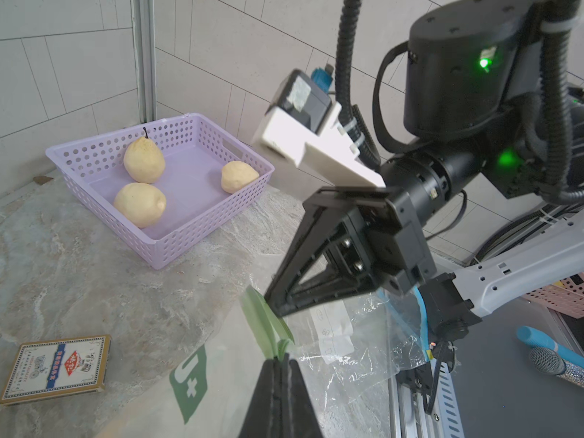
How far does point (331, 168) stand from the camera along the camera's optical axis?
16.7 centimetres

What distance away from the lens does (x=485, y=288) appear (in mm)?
363

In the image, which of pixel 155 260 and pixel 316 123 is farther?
pixel 155 260

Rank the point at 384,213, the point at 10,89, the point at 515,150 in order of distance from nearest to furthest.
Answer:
the point at 384,213 → the point at 515,150 → the point at 10,89

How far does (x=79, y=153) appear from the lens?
0.422 metres

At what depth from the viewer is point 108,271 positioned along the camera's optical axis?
36.3 cm

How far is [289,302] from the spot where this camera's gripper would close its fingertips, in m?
0.086

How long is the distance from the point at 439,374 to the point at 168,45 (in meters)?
0.869

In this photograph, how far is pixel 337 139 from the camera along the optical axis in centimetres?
16.6

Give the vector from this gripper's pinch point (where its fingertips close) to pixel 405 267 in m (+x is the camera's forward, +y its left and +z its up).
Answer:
(0.067, -0.076, 0.024)

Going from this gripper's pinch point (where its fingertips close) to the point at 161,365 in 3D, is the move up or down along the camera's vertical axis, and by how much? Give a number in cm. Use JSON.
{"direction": "down", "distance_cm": 12.7}

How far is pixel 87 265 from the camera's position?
0.358 m

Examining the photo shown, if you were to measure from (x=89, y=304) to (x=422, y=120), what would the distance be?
438mm

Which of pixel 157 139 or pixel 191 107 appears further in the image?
pixel 191 107

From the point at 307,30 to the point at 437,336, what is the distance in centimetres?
59.3

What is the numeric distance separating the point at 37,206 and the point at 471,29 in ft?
1.902

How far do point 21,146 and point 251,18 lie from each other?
0.476 metres

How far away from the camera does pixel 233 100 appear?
2.010 feet

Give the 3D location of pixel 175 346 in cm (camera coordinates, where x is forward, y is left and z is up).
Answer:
(33.1, 16.3, -16.7)

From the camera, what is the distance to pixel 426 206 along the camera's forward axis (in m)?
0.175

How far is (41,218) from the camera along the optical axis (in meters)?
0.379

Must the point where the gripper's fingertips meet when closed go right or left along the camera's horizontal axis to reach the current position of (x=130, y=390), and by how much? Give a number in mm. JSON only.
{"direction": "left", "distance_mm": 193}

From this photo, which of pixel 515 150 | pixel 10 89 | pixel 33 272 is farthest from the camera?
pixel 10 89

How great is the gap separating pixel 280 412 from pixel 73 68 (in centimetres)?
63.5

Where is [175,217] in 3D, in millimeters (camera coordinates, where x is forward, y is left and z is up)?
(470, 229, 1)

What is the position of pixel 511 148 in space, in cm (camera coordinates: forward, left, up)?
(18.5, -15.9, 4.8)
